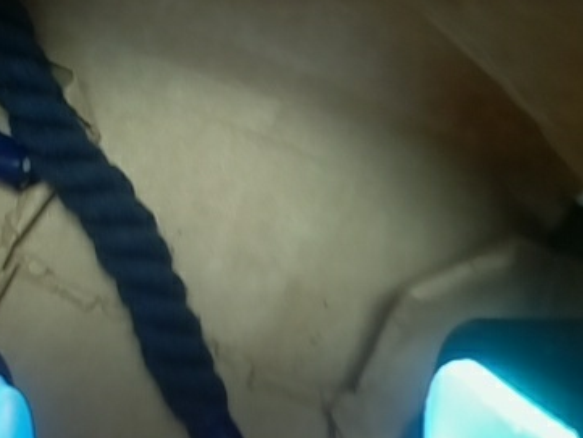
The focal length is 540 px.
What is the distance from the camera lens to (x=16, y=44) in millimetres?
120

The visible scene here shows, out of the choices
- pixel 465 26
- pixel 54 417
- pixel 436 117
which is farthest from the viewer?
pixel 436 117

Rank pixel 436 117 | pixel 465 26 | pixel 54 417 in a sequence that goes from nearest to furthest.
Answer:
pixel 465 26
pixel 54 417
pixel 436 117

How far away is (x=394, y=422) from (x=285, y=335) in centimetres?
3.9

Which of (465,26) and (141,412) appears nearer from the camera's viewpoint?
(465,26)

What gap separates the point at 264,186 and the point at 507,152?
7.0 centimetres

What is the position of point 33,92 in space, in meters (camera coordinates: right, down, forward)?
(-0.063, -0.031, 0.123)

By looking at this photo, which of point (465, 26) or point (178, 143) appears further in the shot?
point (178, 143)

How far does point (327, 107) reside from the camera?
0.158m

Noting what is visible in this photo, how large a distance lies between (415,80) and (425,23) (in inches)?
0.96

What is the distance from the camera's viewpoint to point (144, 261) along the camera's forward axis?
0.132m

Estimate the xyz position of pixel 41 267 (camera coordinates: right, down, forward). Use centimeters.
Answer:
(-6.7, 1.4, 13.7)

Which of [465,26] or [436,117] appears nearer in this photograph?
[465,26]

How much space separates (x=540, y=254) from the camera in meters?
0.167

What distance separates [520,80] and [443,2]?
0.071ft

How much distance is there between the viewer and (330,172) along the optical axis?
0.525 ft

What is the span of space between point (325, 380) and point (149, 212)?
69 millimetres

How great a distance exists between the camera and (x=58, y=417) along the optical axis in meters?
0.136

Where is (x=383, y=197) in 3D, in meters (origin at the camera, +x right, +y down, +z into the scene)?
(0.027, -0.006, 0.163)

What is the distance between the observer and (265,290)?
154 millimetres

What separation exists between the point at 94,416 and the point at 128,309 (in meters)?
0.030

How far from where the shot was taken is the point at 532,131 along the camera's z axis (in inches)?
5.85

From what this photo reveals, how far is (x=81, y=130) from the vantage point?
12.9 centimetres
